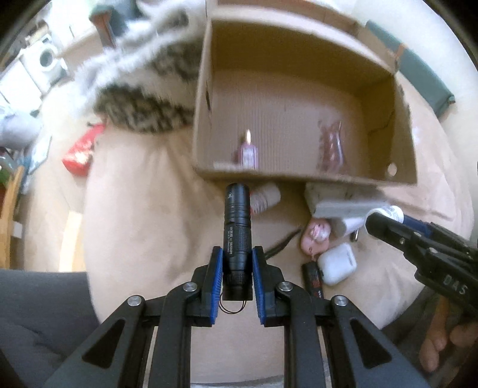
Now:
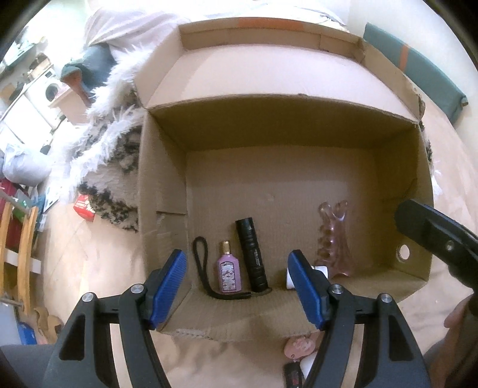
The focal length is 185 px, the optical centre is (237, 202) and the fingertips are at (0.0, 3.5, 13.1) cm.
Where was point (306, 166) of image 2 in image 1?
[309, 95]
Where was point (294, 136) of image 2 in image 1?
[302, 70]
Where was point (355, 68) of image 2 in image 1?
[350, 37]
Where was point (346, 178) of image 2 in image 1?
[340, 110]
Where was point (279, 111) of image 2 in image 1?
[295, 44]
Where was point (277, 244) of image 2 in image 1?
[286, 144]
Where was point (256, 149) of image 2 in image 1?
[271, 77]
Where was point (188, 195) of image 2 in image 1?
[214, 99]
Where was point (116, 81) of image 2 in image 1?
[168, 7]
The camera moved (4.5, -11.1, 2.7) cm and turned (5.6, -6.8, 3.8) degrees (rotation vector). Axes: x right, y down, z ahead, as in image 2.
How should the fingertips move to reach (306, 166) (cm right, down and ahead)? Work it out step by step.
Match in image 1: (309, 95)
Lens distortion: too large to triangulate
Depth by eye ~ 21.4 cm
Right of the camera ~ 8.6 cm
Down from the camera ~ -4.5 cm
Offset = (right, down, depth) - fingertips = (8.6, -4.5, 21.4) - (0.0, 3.5, 13.1) = (8.6, -8.0, 8.3) cm
If I closed now, would that point be between the fingertips? no
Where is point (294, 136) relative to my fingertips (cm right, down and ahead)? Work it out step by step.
Match in image 1: (302, 70)
Lens distortion: too large to triangulate
Depth by eye ~ 18.8 cm
Right of the camera ~ 6.3 cm
Down from the camera ~ -7.3 cm
Offset = (right, down, depth) - fingertips = (6.3, -7.3, 18.8) - (0.0, 3.5, 13.1) = (6.3, -10.8, 5.7) cm
If I closed now, would that point be between the fingertips? no
